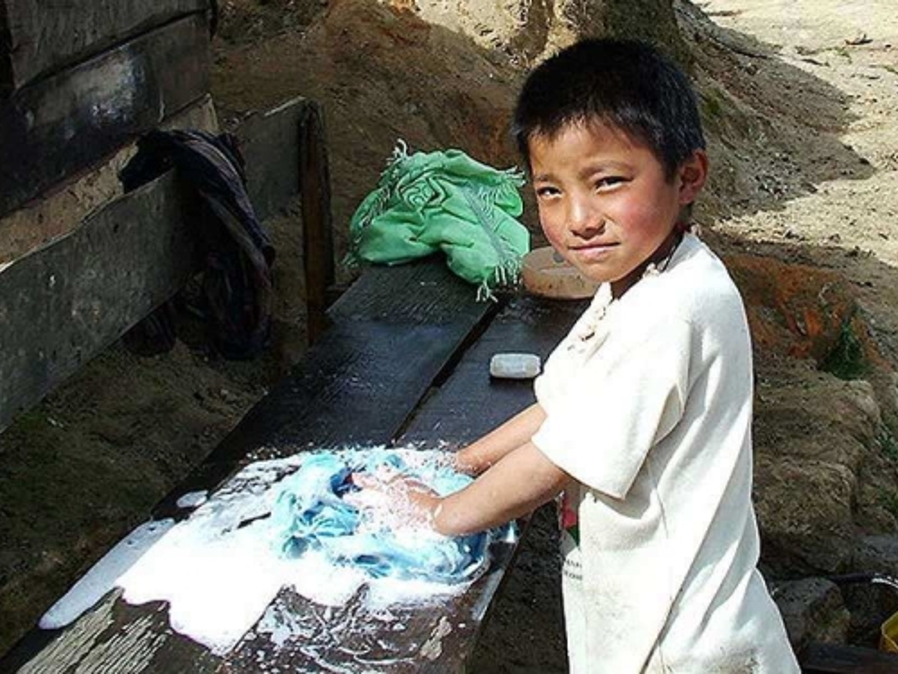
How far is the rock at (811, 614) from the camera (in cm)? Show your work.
Edges: (782, 620), (847, 608)
Real size ≈ 21.3 cm
Apparent size = √((847 - 782)² + (620 - 608)²) = 66 px
Focal length ≈ 1680 px
Depth = focal length · real size / apparent size = 1680 · 21.3 / 66 = 542.2 cm
